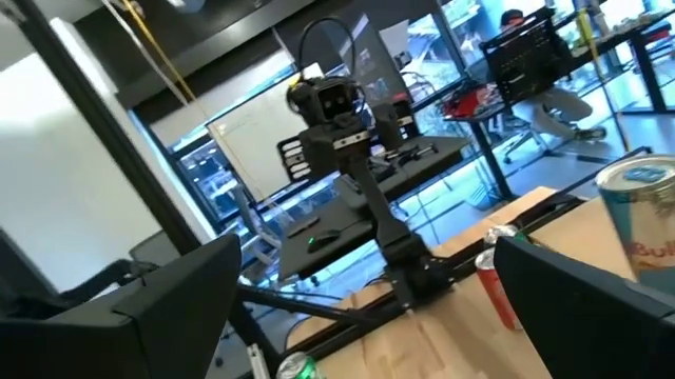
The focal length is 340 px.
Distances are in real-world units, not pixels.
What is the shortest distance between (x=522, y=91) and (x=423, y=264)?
1906mm

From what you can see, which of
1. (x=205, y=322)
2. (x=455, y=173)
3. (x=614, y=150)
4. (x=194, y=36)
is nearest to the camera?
(x=205, y=322)

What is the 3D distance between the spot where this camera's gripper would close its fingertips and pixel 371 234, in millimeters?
1012

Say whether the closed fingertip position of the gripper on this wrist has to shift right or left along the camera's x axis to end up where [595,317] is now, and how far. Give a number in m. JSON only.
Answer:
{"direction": "right", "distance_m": 0.041}

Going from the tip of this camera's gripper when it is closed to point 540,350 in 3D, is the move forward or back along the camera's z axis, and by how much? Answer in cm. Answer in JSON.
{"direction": "back", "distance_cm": 2.2}

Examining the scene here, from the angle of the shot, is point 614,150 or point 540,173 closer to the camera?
point 614,150

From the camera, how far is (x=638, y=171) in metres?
0.259

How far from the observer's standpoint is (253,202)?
3.369m

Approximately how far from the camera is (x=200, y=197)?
3657 millimetres

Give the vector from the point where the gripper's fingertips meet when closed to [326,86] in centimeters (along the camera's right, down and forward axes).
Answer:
(-3.4, -15.3, 34.1)

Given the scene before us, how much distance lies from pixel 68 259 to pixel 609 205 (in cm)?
332.4

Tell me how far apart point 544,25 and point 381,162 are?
64.47 inches

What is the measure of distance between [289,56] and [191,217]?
1.898m

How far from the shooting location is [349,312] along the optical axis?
72.7 cm

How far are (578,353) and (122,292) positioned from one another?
97mm

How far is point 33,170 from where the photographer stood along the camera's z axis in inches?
105.03

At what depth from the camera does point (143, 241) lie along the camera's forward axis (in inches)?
125.98

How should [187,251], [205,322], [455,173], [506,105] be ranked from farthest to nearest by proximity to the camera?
[455,173] > [506,105] > [187,251] > [205,322]

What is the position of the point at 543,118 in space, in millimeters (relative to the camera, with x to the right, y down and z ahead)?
(1684, -597, 2869)

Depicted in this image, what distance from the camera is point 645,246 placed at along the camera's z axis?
0.848 ft

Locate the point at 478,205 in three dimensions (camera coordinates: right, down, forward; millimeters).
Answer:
(1103, 138, 2811)

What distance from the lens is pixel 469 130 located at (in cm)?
284.3

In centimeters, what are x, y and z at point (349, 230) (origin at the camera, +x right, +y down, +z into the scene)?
(1.9, 14.0, 116.6)

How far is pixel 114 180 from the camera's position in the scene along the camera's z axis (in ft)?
10.151

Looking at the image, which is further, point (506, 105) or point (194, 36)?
point (194, 36)

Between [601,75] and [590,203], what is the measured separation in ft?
7.183

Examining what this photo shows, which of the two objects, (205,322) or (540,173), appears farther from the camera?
(540,173)
